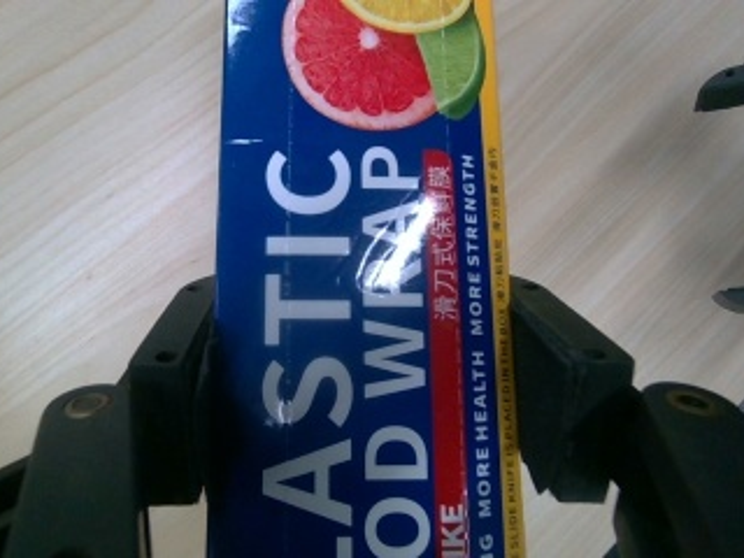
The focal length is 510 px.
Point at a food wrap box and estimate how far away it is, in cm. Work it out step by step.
Position in the image: (366, 461)
Endpoints: (217, 278), (508, 278)
Size in pixels = 508 − 217 = 291 px
True size ≈ 5.1 cm
Depth = focal length × true size ÷ size in pixels = 510 × 5.1 ÷ 291 = 8.9 cm
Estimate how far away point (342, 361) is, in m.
0.086
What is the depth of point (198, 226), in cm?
23.1
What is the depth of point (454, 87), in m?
0.096
